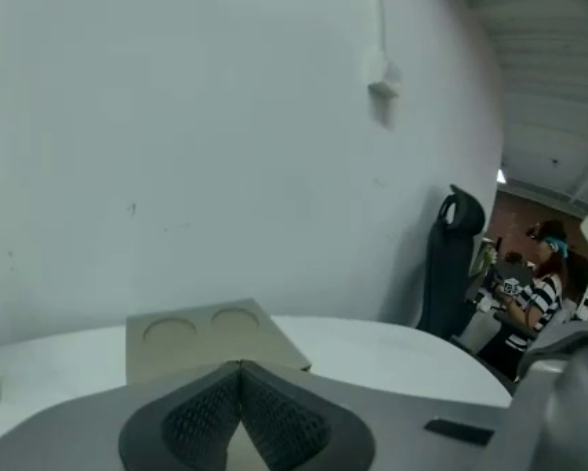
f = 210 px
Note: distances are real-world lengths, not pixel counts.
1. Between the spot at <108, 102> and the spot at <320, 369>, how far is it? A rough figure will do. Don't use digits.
Fifty-four centimetres
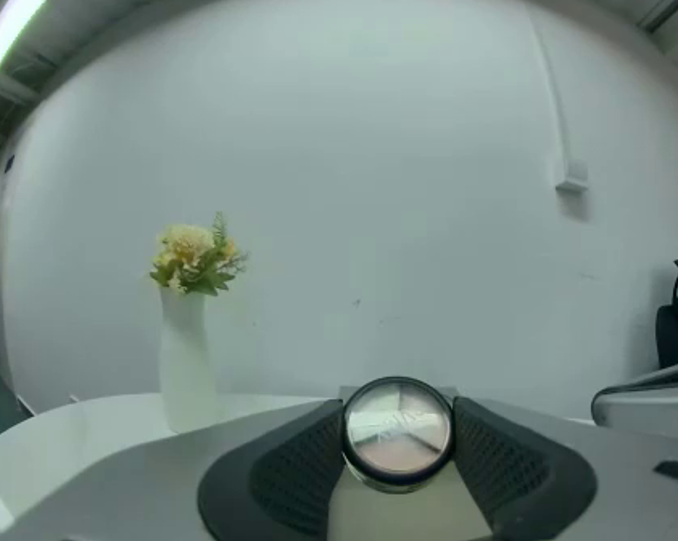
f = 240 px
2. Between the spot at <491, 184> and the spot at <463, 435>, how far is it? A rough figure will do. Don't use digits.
Fifty-seven centimetres
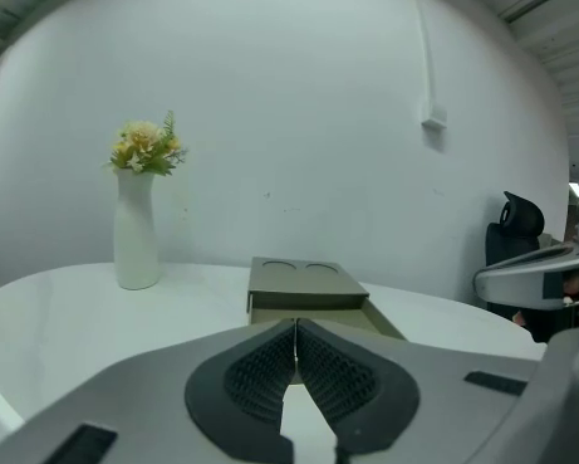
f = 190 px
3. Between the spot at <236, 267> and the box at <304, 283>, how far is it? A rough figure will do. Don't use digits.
Twenty-four centimetres
